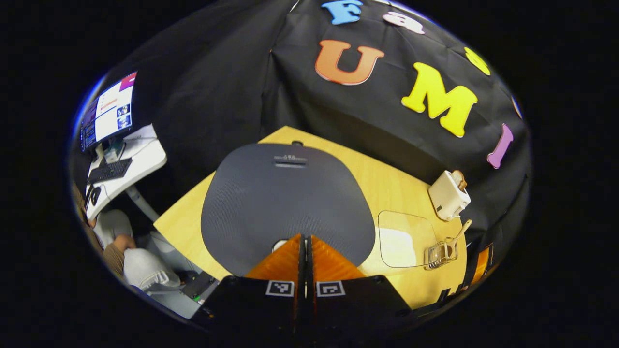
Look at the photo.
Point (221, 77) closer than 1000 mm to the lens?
yes
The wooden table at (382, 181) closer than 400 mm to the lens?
no
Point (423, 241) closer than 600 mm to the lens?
yes
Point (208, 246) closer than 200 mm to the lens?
yes
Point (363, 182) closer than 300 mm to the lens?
no
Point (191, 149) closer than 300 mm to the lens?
no
